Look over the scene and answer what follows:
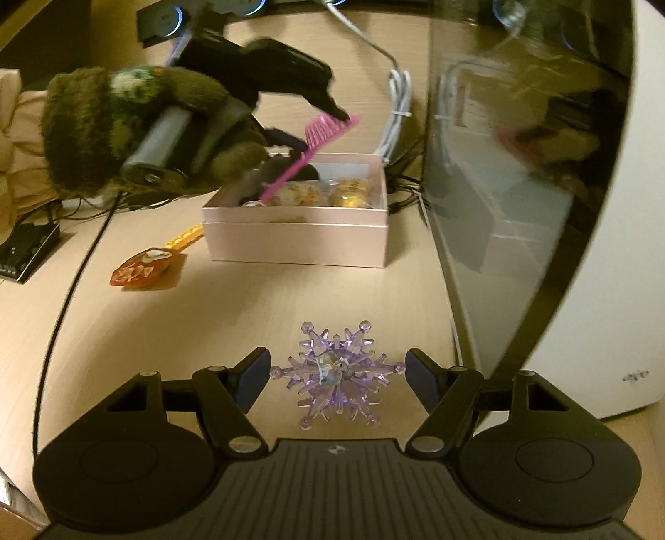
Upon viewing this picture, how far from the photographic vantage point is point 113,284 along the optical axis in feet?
0.935

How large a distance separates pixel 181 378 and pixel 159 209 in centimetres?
35.8

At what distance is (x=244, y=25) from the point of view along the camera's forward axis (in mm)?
347

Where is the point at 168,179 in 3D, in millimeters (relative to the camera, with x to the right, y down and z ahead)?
(-100, -58, 157)

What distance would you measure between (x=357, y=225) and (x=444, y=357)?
148 millimetres

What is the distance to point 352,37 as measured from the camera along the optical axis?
359mm

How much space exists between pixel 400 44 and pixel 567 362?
458 mm

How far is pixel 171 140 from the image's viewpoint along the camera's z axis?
5.82 inches

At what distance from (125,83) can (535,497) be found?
0.765 feet

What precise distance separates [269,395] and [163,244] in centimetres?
27.9

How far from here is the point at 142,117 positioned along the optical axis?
13.5 cm

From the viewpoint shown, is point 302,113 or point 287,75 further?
point 302,113

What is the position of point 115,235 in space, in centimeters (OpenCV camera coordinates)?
(-35.5, -6.7, 39.9)

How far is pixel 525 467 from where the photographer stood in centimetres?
4.3

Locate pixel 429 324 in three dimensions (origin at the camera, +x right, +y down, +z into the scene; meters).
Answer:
(0.081, 0.041, 0.268)

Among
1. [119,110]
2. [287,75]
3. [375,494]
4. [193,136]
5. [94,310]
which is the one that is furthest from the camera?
[94,310]

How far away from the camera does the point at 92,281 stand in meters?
0.311

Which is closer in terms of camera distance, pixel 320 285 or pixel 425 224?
pixel 320 285

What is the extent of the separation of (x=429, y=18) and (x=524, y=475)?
51.2cm

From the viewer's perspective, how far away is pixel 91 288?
0.300m

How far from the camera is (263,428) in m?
0.190

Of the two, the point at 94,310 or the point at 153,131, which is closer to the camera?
the point at 153,131

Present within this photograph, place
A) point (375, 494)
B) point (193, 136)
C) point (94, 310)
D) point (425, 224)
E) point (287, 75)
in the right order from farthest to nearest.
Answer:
point (425, 224), point (94, 310), point (287, 75), point (193, 136), point (375, 494)
